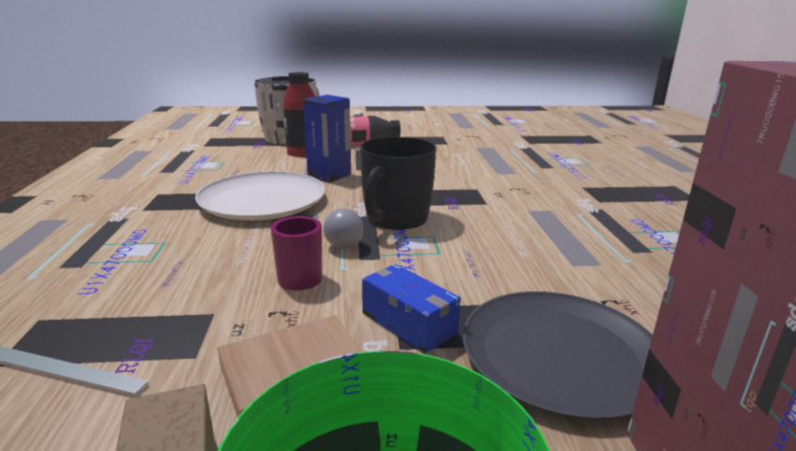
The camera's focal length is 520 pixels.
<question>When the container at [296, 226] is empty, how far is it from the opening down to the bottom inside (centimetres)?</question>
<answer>4</answer>
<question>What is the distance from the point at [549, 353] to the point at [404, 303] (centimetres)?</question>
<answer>11</answer>
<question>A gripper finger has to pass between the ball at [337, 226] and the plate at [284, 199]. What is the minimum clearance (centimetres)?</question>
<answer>7</answer>
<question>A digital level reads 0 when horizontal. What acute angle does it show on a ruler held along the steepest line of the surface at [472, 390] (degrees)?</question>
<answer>89</answer>
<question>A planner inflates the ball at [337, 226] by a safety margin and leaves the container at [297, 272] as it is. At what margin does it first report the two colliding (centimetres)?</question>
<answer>3</answer>
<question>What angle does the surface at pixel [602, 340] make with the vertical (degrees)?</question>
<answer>90</answer>
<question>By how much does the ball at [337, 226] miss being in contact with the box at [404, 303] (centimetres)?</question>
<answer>9</answer>
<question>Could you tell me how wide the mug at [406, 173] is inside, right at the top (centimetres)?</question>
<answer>8</answer>
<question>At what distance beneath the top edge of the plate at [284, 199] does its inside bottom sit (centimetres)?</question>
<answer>1</answer>
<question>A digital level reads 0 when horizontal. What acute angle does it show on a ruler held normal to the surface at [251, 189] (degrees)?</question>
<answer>89</answer>
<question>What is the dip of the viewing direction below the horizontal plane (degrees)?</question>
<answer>24</answer>
